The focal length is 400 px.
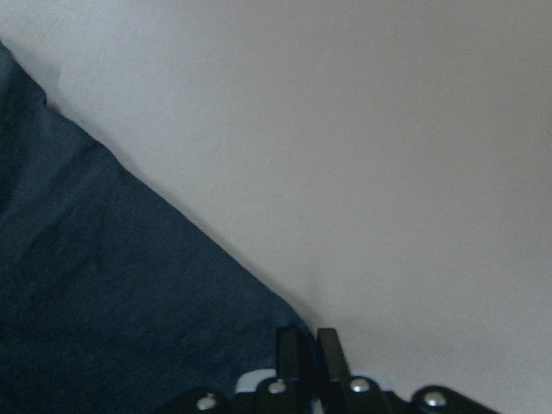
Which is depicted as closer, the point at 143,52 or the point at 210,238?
the point at 210,238

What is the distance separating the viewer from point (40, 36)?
0.213 meters

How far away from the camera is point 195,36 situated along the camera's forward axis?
216mm

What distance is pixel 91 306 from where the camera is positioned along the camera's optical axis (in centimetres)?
17.6

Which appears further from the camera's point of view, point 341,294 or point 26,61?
point 26,61

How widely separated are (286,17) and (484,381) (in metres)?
0.205

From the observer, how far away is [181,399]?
10.7 cm

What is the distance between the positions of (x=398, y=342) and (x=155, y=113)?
160 millimetres

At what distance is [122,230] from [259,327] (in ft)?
0.247

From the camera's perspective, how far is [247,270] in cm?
18.2

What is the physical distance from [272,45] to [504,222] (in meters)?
0.147

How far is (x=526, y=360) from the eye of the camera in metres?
0.177

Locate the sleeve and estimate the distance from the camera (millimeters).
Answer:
(111, 292), 177 millimeters

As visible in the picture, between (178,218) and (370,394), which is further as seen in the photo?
(178,218)

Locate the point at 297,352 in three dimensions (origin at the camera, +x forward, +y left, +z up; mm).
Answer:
(133, -7, -49)

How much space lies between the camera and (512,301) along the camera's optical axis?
18.2cm

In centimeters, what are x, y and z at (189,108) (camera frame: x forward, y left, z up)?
(20.4, 4.5, 5.0)

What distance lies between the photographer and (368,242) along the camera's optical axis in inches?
7.32
